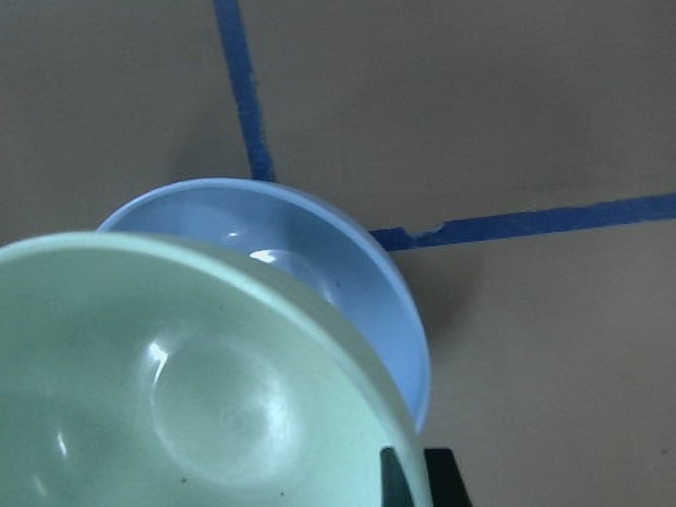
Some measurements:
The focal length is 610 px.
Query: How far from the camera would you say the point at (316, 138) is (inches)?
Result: 9.6 in
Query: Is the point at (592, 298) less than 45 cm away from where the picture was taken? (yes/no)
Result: yes
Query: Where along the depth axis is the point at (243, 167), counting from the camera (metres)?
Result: 0.253 m
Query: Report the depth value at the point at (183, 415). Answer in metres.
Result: 0.200 m
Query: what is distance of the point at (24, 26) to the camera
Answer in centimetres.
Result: 25.4 cm
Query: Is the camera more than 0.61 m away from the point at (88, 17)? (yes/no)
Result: no
